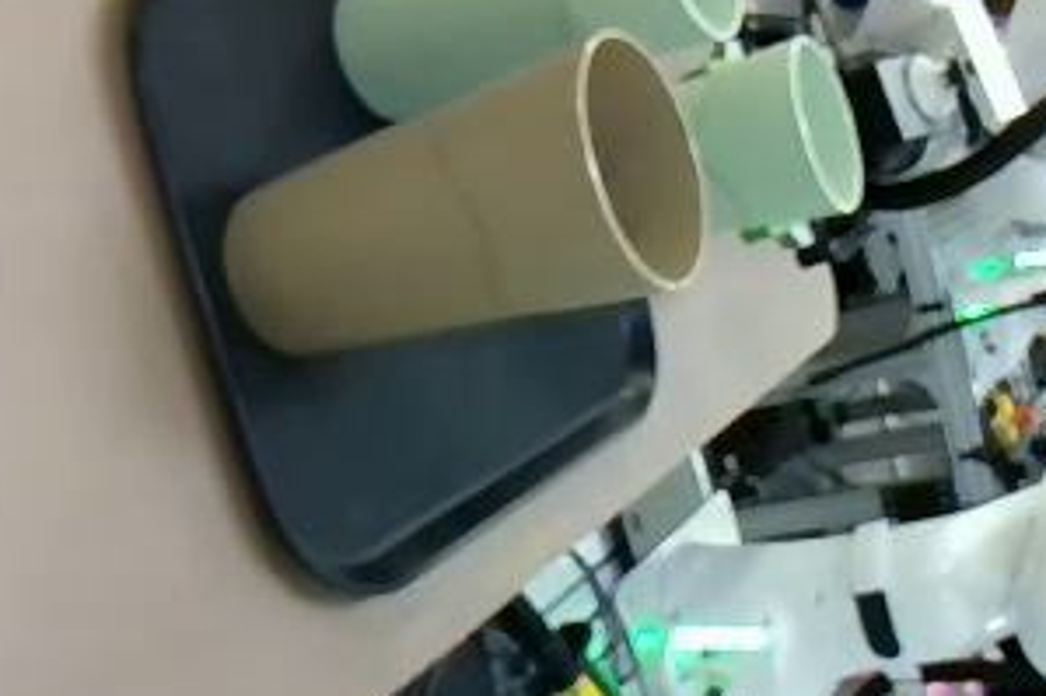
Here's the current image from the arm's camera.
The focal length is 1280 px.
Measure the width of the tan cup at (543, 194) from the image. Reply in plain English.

The span of the tan cup at (543, 194) from edge to edge is 0.07 m.

